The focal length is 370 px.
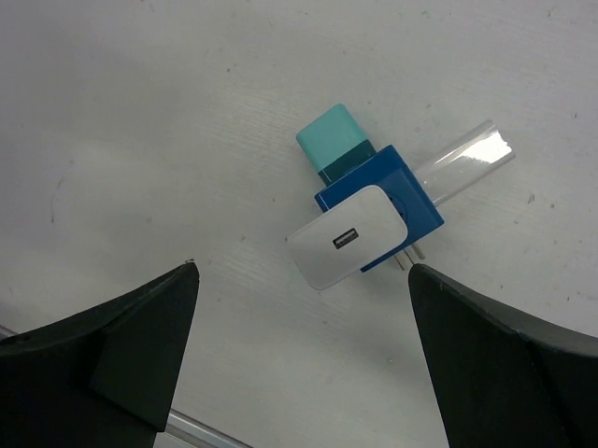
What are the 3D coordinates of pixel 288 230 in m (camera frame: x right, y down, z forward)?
(-0.015, 0.000, 0.294)

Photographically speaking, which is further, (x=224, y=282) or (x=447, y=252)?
(x=224, y=282)

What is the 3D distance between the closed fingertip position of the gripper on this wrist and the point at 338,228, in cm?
3.4

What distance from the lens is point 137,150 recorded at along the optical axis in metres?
0.313

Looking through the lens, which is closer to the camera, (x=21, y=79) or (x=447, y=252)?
(x=447, y=252)

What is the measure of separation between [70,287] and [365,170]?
0.284 meters

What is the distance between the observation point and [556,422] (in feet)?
0.212

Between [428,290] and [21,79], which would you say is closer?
[428,290]

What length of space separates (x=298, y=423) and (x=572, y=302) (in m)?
0.227

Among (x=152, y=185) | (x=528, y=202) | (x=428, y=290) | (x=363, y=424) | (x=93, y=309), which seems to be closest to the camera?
(x=93, y=309)

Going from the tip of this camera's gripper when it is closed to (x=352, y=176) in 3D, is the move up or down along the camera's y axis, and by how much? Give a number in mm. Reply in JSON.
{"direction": "up", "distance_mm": 50}

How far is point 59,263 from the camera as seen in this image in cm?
32.9

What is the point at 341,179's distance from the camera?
22.6cm

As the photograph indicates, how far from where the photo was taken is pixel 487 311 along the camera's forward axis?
9.4 centimetres

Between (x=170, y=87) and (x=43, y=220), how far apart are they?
0.169 meters

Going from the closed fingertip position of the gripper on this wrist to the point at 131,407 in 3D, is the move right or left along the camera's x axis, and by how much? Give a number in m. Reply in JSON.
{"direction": "left", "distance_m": 0.044}

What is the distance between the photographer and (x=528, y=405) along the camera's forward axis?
0.231ft

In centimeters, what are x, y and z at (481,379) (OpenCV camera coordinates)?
(4.3, 3.7, 9.0)

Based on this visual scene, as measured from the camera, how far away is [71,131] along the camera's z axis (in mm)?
323

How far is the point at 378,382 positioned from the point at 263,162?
0.196 meters

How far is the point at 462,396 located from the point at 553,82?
0.843ft

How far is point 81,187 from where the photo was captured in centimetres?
32.3

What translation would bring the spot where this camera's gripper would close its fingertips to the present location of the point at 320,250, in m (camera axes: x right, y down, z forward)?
(0.008, -0.008, 0.025)

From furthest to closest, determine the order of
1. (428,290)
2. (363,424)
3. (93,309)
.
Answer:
(363,424) > (428,290) > (93,309)

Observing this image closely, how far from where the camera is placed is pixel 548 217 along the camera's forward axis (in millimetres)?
263

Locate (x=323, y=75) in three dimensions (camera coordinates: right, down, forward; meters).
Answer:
(0.013, -0.121, 0.286)

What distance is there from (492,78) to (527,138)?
0.165 ft
